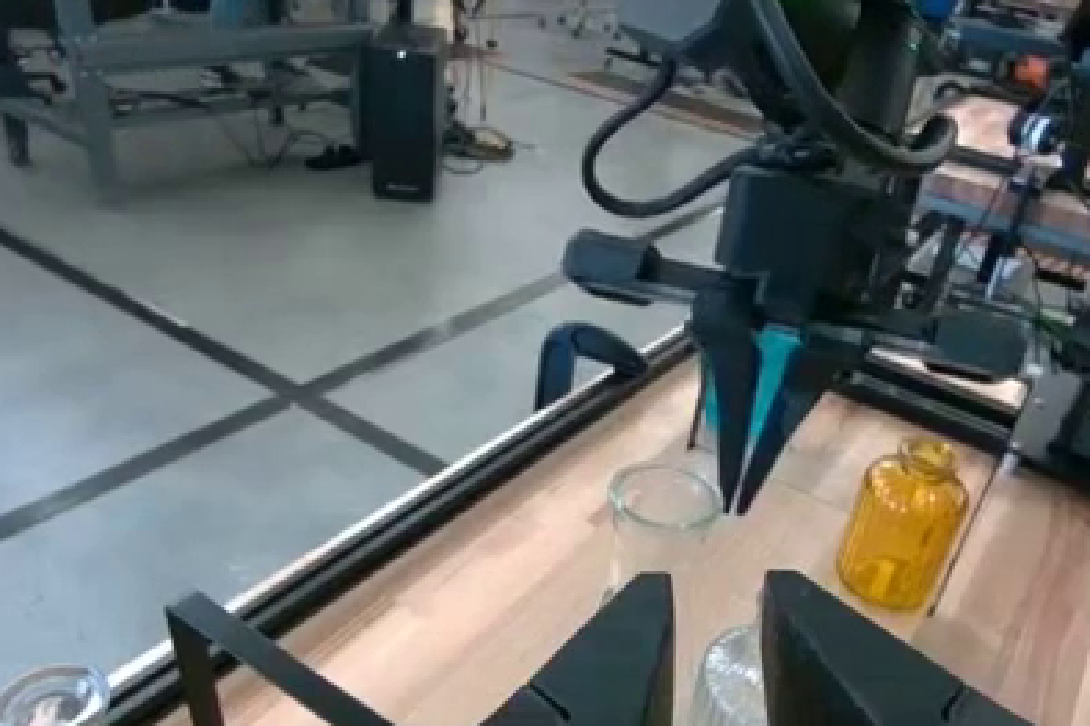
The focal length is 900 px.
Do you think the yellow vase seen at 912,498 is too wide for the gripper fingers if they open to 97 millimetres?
nope
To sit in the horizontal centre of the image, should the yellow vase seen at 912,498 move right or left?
left
